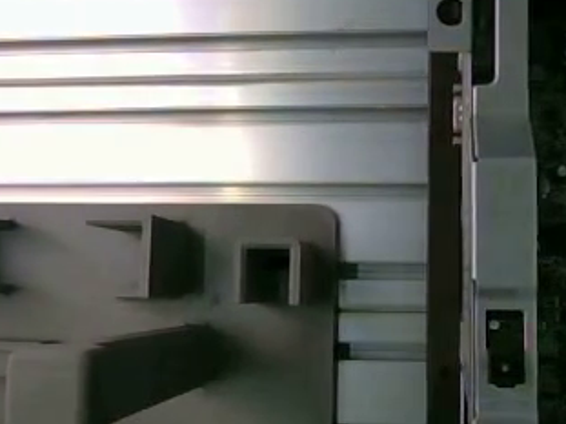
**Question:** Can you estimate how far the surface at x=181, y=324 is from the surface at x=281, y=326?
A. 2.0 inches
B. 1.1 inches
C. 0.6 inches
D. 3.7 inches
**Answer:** A

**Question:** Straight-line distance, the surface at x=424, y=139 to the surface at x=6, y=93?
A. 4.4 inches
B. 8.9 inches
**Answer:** B

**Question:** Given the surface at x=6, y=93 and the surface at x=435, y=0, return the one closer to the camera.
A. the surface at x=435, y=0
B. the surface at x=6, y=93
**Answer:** A

